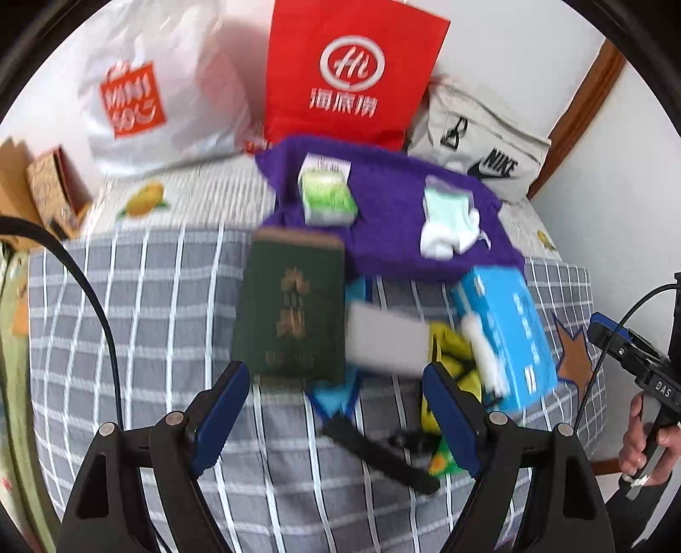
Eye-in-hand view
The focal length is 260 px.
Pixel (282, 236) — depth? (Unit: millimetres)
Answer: 203 mm
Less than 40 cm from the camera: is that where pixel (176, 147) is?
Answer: Yes
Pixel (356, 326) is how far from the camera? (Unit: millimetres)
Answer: 210 mm
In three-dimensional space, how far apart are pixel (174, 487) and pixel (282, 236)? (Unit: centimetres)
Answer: 18.6 cm
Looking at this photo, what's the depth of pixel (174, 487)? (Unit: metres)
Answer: 0.042 m
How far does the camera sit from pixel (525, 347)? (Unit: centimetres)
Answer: 21.2 cm
